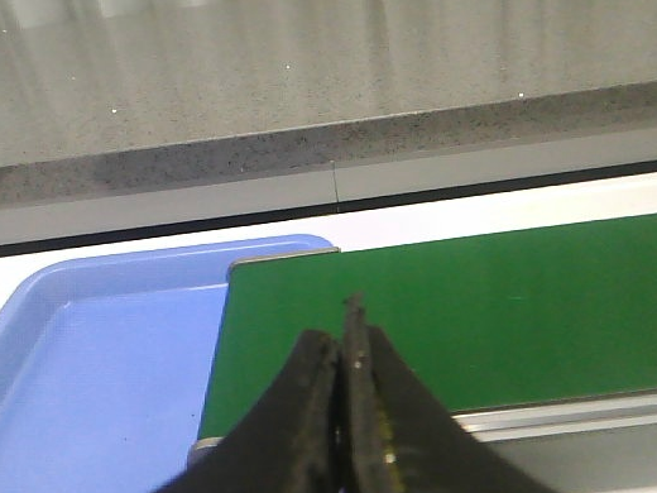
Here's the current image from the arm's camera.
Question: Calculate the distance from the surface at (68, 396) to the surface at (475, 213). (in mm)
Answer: Around 372 millimeters.

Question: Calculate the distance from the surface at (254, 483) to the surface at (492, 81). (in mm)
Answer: Around 581 millimeters.

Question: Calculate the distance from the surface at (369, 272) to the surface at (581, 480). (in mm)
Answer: Around 168 millimeters.

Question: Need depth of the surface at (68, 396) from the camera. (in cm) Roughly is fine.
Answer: Around 44 centimeters.

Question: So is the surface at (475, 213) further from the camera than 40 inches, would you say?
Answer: No.

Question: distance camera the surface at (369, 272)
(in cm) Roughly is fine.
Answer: Around 41 centimeters.

